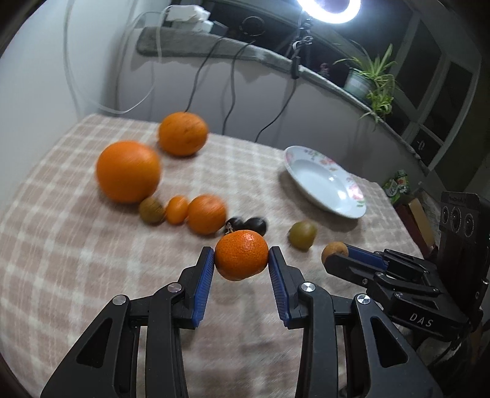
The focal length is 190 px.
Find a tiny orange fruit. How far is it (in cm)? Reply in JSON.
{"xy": [177, 209], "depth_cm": 17.4}
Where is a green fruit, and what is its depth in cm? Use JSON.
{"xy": [302, 234], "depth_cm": 20.1}
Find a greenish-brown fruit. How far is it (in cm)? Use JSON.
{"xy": [150, 211], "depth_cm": 16.1}
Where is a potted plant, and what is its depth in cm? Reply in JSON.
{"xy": [367, 80], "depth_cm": 43.8}
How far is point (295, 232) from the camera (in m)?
0.21
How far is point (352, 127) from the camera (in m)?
0.54
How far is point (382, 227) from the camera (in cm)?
32.4
